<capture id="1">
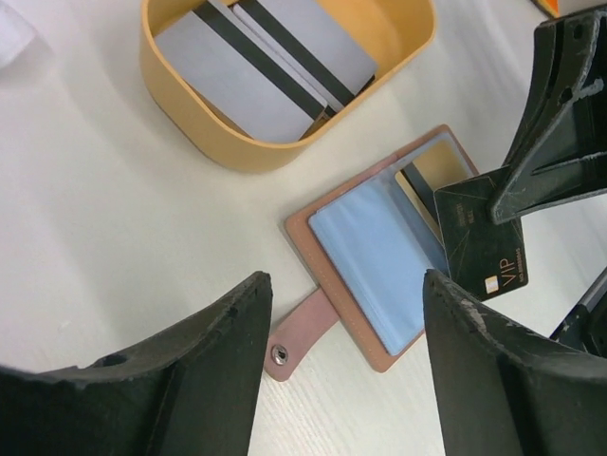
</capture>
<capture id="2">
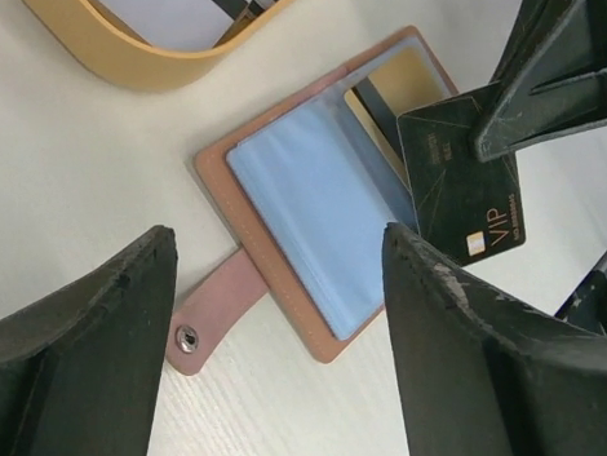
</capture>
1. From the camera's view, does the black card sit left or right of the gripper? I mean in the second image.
right
